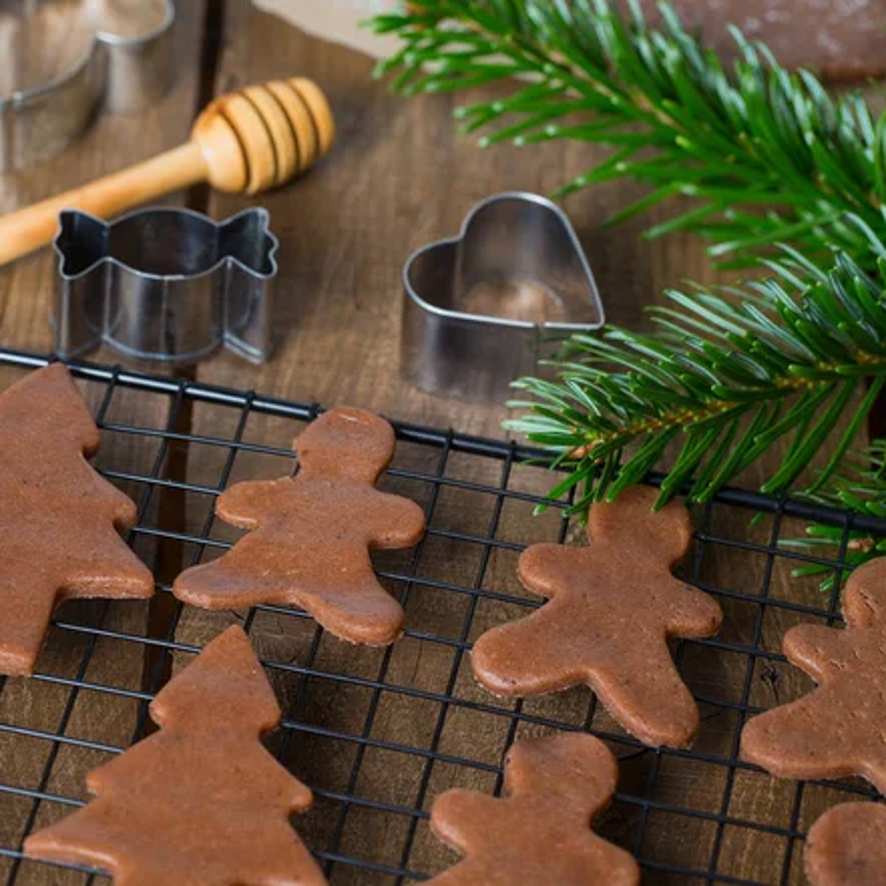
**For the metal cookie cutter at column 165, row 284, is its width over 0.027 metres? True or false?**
True

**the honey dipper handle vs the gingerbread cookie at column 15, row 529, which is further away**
The honey dipper handle

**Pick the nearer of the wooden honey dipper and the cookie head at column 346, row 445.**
The cookie head

